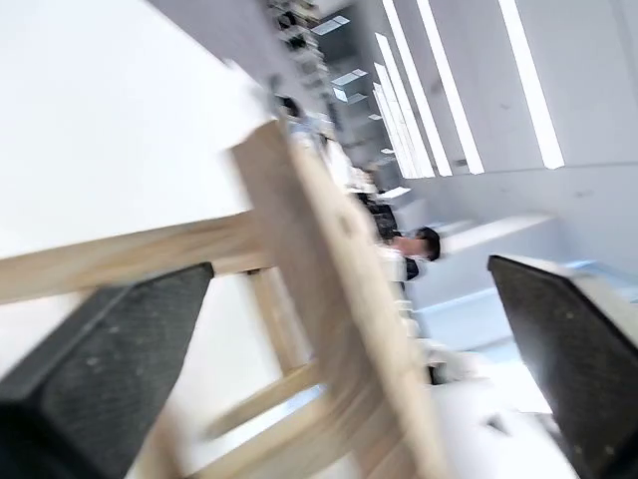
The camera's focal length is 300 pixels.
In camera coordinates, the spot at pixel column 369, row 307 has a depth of 9.8 cm.
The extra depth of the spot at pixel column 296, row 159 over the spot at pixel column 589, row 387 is 2.8 cm.
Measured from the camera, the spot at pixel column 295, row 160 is 9.5 cm away.
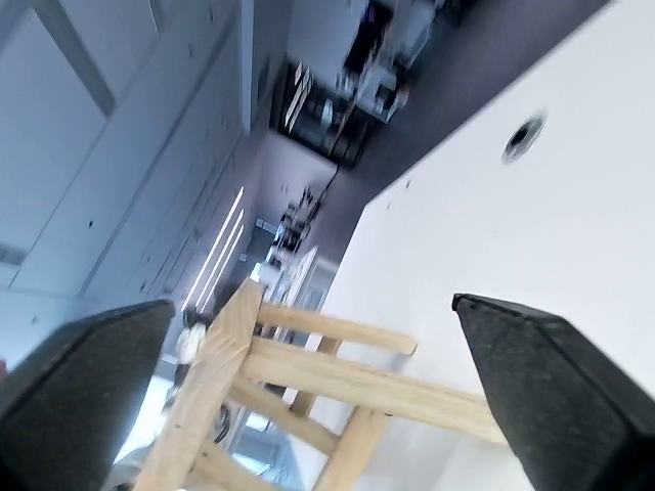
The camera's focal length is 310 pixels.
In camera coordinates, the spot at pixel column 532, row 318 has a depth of 6.7 cm.
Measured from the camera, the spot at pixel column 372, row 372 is 24.0 cm away.
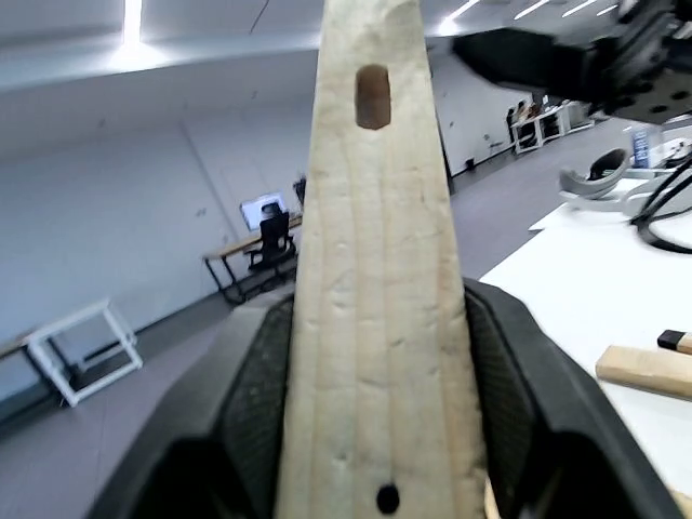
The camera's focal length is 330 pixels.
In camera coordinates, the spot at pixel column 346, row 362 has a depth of 7.2 cm.
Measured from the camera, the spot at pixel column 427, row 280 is 7.8 cm away.
